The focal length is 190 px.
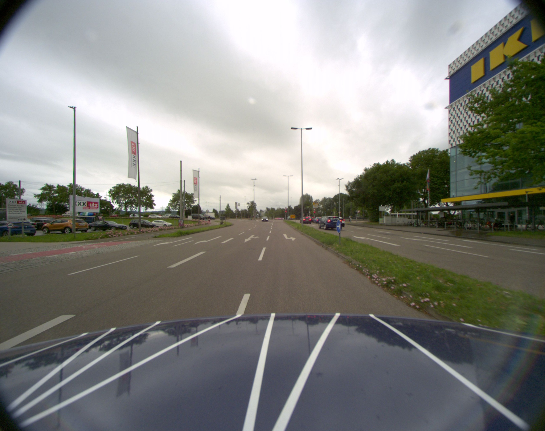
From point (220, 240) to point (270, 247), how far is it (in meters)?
5.75

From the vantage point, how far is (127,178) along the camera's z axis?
18.8 metres

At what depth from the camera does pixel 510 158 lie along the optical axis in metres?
12.2

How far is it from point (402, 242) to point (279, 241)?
761 centimetres

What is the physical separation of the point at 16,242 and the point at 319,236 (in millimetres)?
21807

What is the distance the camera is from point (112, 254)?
10.5 m

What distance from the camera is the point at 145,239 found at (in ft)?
52.8

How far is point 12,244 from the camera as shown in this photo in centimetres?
1342

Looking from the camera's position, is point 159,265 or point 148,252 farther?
point 148,252

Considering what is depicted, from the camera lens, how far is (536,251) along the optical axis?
9.62m

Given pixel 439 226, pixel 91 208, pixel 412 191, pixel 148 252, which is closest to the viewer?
pixel 148 252

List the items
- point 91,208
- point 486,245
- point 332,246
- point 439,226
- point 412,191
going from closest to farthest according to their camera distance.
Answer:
point 332,246, point 486,245, point 439,226, point 412,191, point 91,208

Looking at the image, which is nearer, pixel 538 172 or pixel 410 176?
pixel 538 172

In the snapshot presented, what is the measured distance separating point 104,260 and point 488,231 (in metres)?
31.0

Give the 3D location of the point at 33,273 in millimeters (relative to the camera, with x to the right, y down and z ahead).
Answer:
(-8380, 1961, 6678)

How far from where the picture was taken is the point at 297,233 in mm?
18090

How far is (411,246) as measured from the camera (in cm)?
1022

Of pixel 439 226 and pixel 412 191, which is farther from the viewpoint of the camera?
pixel 412 191

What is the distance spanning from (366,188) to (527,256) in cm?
3013

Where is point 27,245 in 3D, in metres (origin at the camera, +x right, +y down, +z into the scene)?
(-16.37, 1.87, 12.71)

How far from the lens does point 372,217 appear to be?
55.5 metres

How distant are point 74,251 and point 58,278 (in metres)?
6.83

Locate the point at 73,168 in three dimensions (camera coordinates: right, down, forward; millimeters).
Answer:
(-20988, -5115, 20080)
